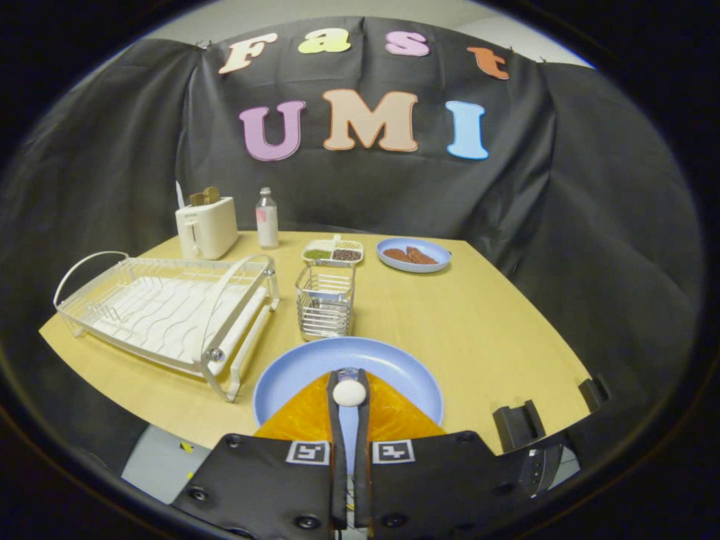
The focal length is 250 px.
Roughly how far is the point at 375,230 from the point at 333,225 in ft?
0.56

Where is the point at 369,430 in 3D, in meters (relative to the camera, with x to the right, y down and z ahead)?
(0.005, 0.070, 0.074)

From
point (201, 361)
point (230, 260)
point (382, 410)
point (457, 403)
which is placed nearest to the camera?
point (382, 410)

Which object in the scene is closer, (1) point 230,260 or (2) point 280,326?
(2) point 280,326

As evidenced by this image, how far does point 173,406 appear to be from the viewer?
206 millimetres

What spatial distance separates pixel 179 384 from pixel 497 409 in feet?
1.46

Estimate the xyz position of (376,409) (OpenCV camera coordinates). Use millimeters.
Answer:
(8, 71, 93)

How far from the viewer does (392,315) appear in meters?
0.44

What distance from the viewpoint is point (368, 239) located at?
794 mm

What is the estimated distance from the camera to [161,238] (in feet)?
2.93

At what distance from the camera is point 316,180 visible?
0.90 meters

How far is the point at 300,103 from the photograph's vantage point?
0.75 metres

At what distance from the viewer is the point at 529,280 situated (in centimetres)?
93.6

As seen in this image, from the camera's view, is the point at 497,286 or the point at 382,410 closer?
the point at 382,410

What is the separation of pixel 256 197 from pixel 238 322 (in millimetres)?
788

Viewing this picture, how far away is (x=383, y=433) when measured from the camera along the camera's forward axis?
72 millimetres

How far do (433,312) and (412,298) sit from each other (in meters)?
0.06

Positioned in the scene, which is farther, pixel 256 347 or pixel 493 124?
pixel 493 124

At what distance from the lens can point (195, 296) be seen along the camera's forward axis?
17.02 inches

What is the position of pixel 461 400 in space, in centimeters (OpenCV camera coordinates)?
(14.0, 19.8, 26.5)

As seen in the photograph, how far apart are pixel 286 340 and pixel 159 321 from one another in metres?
0.27

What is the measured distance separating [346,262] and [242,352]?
1.176 ft

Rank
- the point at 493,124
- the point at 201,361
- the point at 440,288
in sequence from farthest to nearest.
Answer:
the point at 493,124
the point at 440,288
the point at 201,361
